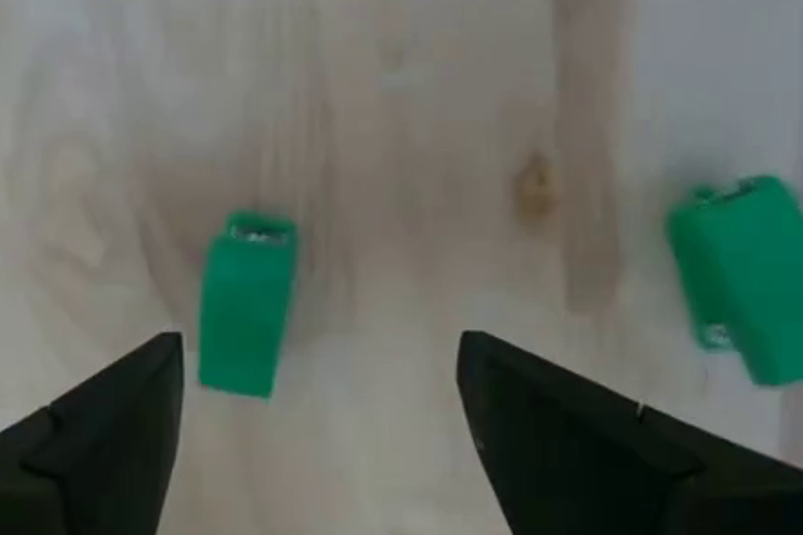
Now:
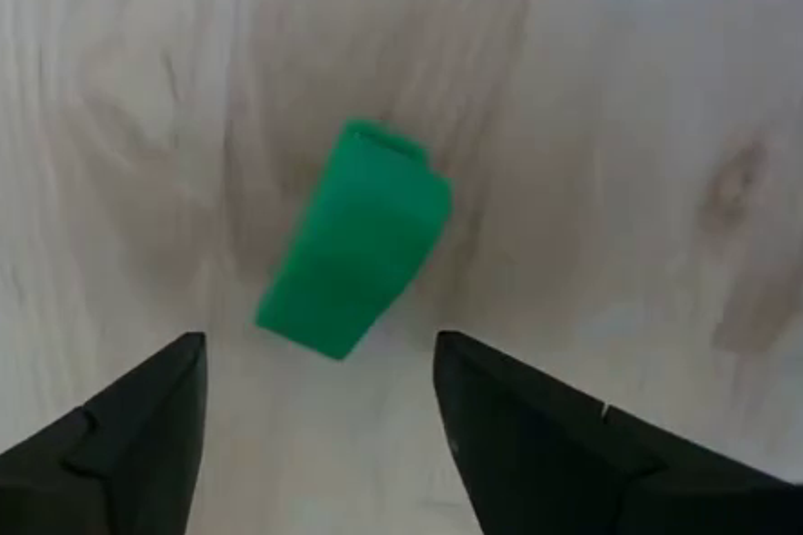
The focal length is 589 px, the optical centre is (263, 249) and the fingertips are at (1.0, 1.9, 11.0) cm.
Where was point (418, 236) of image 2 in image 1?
[285, 290]
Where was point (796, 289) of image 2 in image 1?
[615, 248]
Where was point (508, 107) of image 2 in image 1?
[340, 174]
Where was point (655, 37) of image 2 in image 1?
[428, 98]
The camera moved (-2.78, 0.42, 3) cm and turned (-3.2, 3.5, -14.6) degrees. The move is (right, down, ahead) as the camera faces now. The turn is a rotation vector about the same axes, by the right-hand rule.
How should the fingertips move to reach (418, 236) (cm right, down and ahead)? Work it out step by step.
Match in image 1: (285, 290)
Lens distortion: small
Corrected for the turn = (285, 290) rotated by (3.2, -3.5, 14.6) degrees = (243, 257)
Shift in x = 243 - 418 = -175 px
Pixels from centre = 243 - 263 = -20 px
Depth = (focal length * move right - pixels from centre * move ahead) / shift = (589 * (-2.78) - (-20) * 3) / (-175) = (-1637.42 - (-60)) / (-175) = -1577.42 / (-175) = 9.0 cm
Right of the camera = (x - centre x) * depth / focal length = (418 - 263) * 9.0 / 589 = 2.4 cm
Down from the camera = (y - centre y) * depth / focal length = (236 - 249) * 9.0 / 589 = -0.2 cm
From the fingertips = (right, down, depth) - fingertips = (2.4, -0.2, 9.0) - (1.0, 1.9, 11.0) = (1.4, -2.1, -2.0) cm
Between the fingers? no
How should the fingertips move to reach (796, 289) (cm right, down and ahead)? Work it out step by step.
Match in image 1: (615, 248)
Lens distortion: small
Corrected for the turn = (615, 248) rotated by (3.2, -3.5, 14.6) degrees = (561, 297)
Shift in x = 561 - 796 = -235 px
Pixels from centre = 561 - 263 = 298 px
Depth = (focal length * move right - pixels from centre * move ahead) / shift = (589 * (-2.78) - 298 * 3) / (-235) = (-1637.42 - 894) / (-235) = -2531.42 / (-235) = 10.8 cm
Right of the camera = (x - centre x) * depth / focal length = (796 - 263) * 10.8 / 589 = 9.8 cm
Down from the camera = (y - centre y) * depth / focal length = (289 - 249) * 10.8 / 589 = 0.7 cm
From the fingertips = (right, down, depth) - fingertips = (9.8, 0.7, 10.8) - (1.0, 1.9, 11.0) = (8.8, -1.2, -0.2) cm
Between the fingers? no
